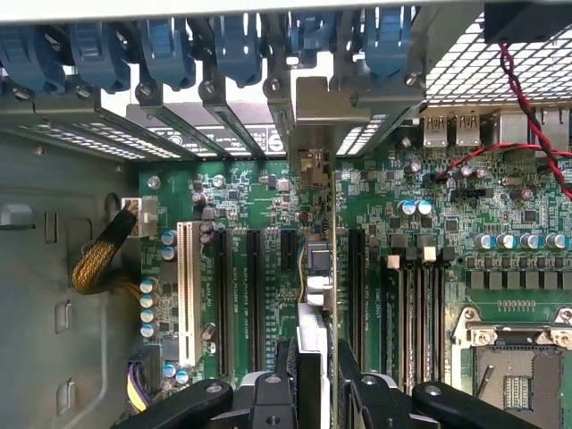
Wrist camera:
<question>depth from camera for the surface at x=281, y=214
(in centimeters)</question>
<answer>Around 21.8 centimeters.</answer>
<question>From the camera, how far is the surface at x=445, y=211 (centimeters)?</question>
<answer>Roughly 21.2 centimeters from the viewpoint.</answer>
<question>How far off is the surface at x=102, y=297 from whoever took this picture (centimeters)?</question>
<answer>The surface at x=102, y=297 sits about 19.5 centimeters away.</answer>
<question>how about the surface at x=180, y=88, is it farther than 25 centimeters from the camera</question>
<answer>nope</answer>
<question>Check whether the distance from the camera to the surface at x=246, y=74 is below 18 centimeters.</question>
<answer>yep</answer>
